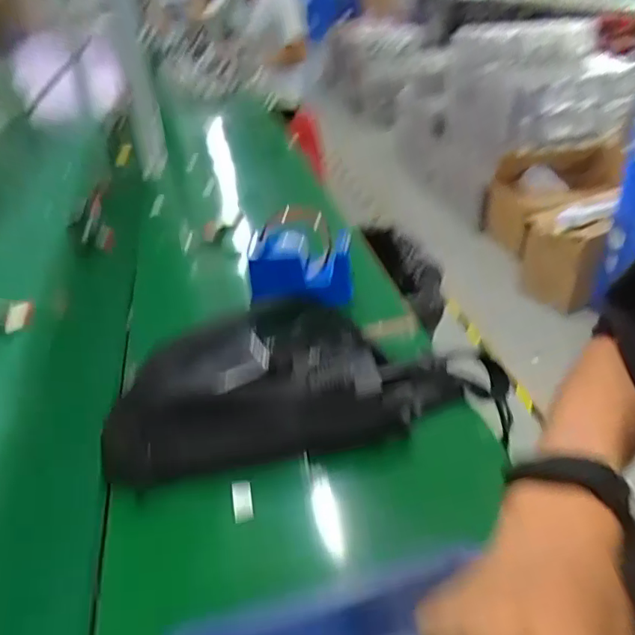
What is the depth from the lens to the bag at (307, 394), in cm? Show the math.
Opposite edges: (102, 425), (508, 378)
True span across the view ≈ 40.0 cm
Span in pixels = √((508 - 102)² + (425 - 378)²) = 409 px
Focal length ≈ 540 px
Depth = focal length × true span / span in pixels = 540 × 40.0 / 409 = 52.8 cm
